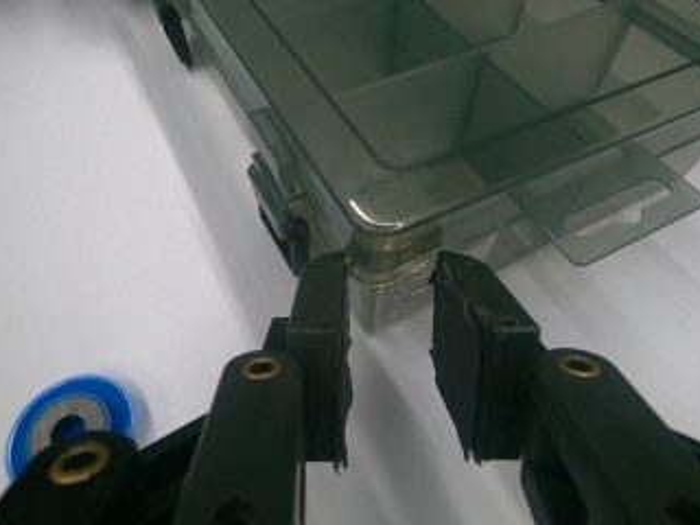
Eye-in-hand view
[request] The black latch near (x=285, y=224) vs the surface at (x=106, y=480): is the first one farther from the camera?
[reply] yes
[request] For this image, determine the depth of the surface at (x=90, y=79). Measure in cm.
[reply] 19.7 cm
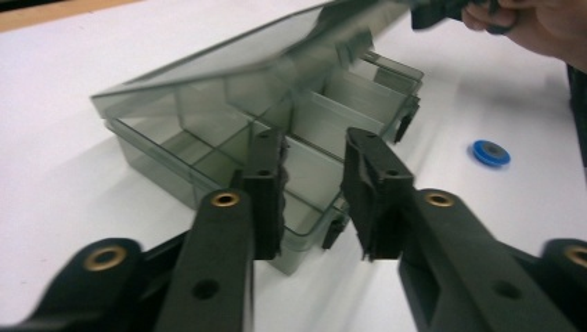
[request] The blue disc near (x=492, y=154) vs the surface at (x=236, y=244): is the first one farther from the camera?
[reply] yes
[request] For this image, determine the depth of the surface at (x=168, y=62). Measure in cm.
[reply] 28.4 cm
